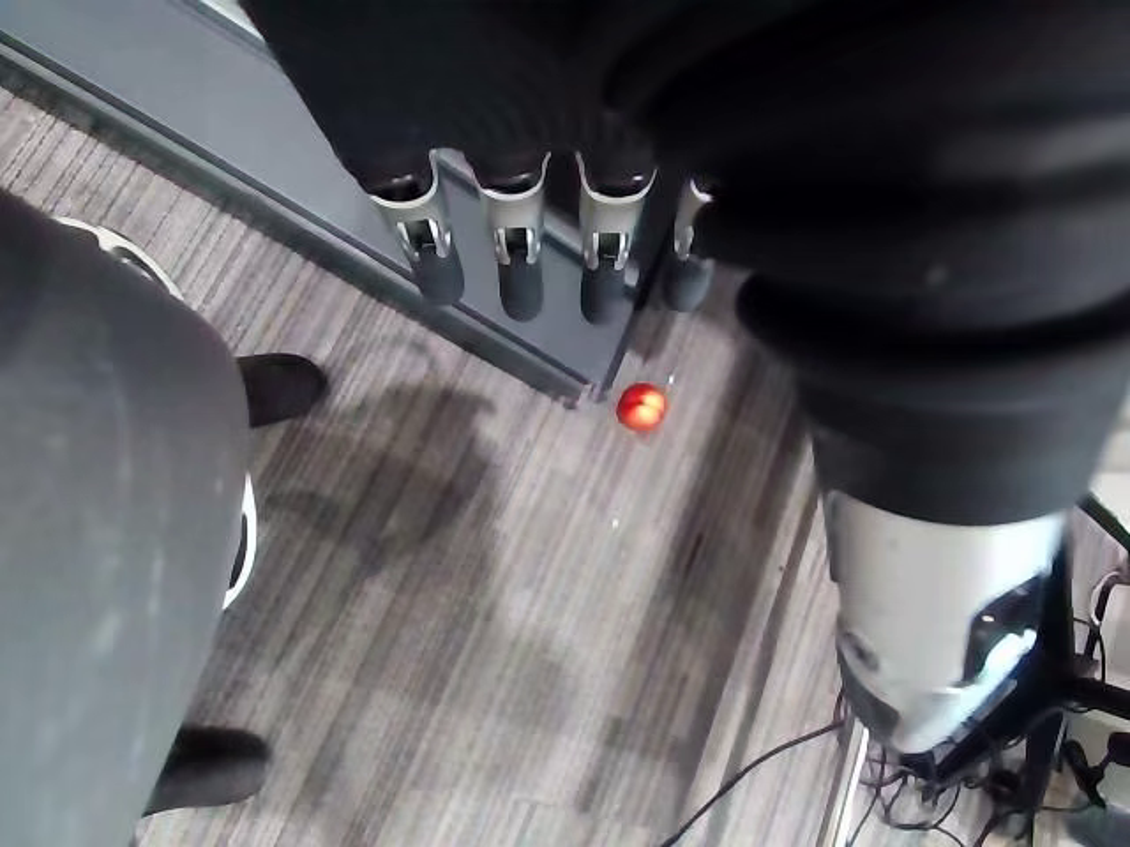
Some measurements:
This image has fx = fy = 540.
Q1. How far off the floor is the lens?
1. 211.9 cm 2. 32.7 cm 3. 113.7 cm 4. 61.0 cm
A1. 4. 61.0 cm

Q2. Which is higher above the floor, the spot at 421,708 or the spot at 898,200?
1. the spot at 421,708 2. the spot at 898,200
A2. 2. the spot at 898,200

